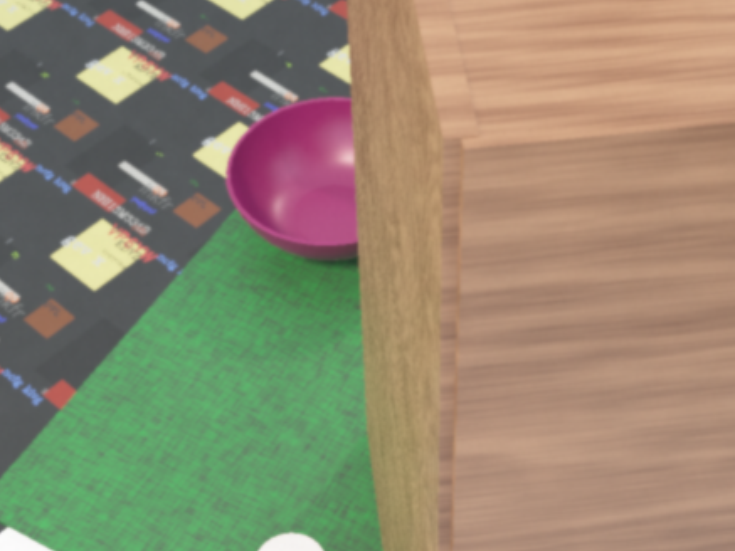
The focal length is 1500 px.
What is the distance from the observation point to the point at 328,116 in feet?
3.587

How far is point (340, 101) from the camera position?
108.6cm

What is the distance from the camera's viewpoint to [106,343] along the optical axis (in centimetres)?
198.5

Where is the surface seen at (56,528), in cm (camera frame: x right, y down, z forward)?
(-18.9, 15.3, 91.1)

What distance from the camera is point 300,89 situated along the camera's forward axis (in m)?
2.310

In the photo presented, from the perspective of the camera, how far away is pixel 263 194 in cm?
107.4

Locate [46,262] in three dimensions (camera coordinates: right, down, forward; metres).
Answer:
(-0.448, -0.018, 2.084)

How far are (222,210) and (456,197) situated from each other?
5.867 feet

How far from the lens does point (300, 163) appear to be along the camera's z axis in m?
1.096

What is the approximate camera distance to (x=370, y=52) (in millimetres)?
570

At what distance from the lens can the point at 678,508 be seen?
48.3 cm

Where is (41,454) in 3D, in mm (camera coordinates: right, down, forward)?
(-206, 113, 947)

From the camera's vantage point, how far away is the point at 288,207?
1079mm
